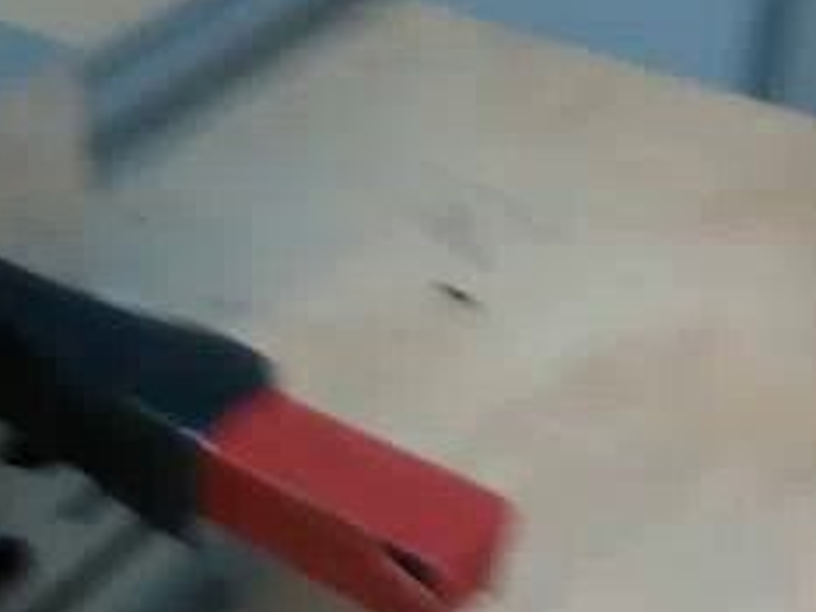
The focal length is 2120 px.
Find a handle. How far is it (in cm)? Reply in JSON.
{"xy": [341, 508], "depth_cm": 31.2}
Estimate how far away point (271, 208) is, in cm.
67.4
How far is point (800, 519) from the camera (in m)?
0.55
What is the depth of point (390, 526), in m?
0.31
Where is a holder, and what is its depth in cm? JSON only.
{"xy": [8, 347], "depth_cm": 34.6}
